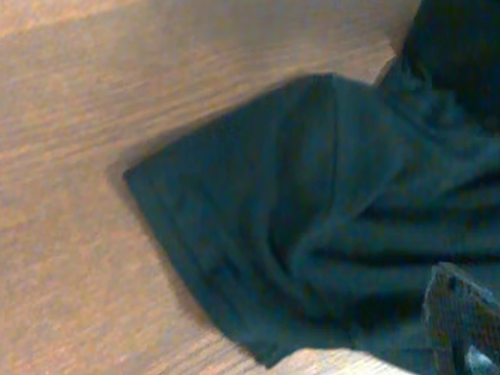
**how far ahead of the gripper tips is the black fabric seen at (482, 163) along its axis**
Close to 23.1 centimetres.

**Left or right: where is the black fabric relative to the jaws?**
I'm going with right.

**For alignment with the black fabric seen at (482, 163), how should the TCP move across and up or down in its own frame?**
Go 21.0 centimetres to the right and 11.0 centimetres down.

